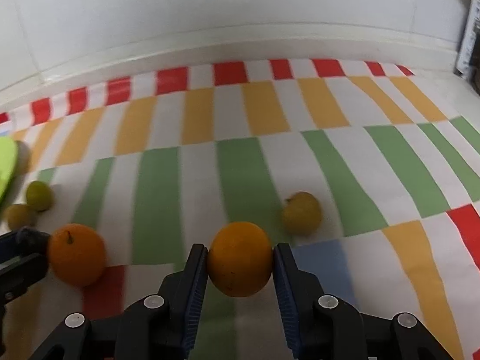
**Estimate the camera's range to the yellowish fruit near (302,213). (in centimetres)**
15.7

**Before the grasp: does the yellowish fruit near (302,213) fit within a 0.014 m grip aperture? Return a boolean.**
false

